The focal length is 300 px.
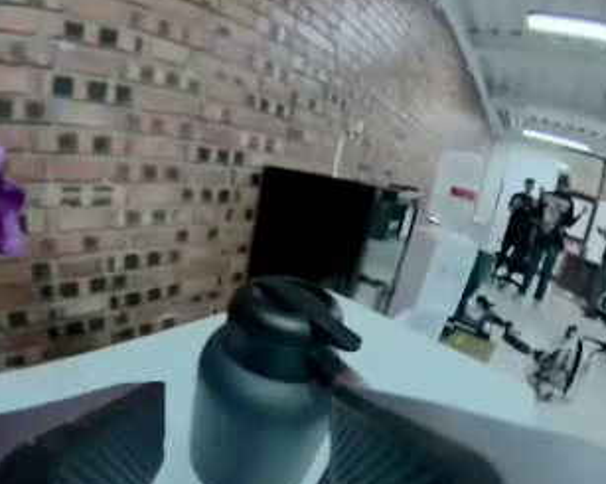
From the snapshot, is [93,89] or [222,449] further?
[93,89]

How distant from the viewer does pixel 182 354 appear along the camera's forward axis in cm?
42.8

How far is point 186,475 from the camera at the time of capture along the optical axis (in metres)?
0.249

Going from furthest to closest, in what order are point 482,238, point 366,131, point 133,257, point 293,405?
point 482,238 > point 366,131 > point 133,257 > point 293,405

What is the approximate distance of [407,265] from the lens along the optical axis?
172.1cm

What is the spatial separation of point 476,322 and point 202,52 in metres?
2.164

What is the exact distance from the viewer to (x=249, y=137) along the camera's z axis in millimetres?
883

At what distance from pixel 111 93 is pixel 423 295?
65.19 inches

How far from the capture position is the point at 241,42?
74.5cm

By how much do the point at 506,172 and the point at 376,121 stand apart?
4627 millimetres

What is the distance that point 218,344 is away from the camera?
22.5 centimetres

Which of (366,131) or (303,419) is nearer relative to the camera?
(303,419)

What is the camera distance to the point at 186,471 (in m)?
0.253

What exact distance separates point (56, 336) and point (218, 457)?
669 millimetres

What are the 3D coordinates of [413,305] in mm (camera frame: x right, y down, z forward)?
(622, 347, 1641)

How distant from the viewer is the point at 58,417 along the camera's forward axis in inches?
1.98

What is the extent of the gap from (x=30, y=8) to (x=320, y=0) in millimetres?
937

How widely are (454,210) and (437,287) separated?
1.391 feet

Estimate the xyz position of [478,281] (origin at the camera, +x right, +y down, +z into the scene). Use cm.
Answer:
(169.3, 36.7, 273.6)

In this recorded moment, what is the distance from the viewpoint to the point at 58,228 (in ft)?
1.711

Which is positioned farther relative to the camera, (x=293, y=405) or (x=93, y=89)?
(x=93, y=89)

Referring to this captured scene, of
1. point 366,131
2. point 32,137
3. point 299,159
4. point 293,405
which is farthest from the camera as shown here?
point 366,131

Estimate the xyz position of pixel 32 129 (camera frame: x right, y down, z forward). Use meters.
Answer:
(-0.528, -0.234, 0.420)
